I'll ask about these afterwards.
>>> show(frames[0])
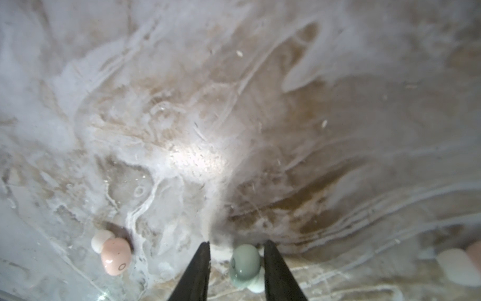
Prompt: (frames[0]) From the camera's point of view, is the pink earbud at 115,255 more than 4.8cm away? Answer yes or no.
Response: yes

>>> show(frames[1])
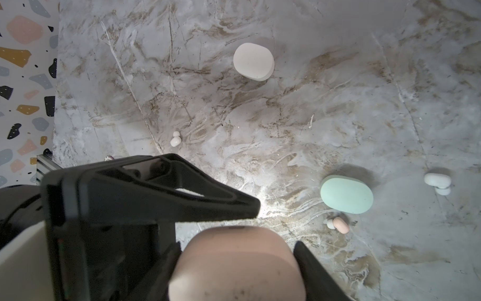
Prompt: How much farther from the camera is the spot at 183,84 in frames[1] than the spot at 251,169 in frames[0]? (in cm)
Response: 23.8

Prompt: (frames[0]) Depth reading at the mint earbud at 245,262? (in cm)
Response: 9.5

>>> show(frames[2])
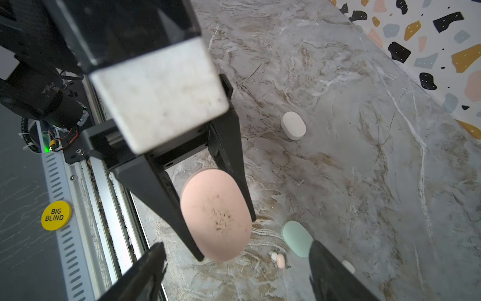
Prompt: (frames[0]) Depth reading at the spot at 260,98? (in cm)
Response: 7.0

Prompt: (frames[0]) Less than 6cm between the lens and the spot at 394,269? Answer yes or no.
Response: no

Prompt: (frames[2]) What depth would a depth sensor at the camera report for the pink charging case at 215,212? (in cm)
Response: 11.2

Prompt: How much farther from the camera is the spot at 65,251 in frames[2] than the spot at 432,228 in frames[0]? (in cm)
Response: 23.6

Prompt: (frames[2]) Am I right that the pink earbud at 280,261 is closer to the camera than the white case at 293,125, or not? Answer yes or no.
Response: yes

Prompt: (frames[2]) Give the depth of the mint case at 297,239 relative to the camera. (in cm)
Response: 30.7

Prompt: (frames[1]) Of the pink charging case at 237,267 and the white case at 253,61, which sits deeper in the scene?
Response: white case

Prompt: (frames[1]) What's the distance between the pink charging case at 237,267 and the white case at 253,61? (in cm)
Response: 24.0

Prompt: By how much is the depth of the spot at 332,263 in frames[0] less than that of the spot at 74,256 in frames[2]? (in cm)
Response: 21.7

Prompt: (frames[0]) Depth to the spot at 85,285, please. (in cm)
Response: 15.0

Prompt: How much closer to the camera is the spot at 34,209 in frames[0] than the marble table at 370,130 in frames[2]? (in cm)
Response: 28.3

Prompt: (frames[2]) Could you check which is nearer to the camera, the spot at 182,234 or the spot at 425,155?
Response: spot at 182,234

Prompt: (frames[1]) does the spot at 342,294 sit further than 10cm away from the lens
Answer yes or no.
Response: no

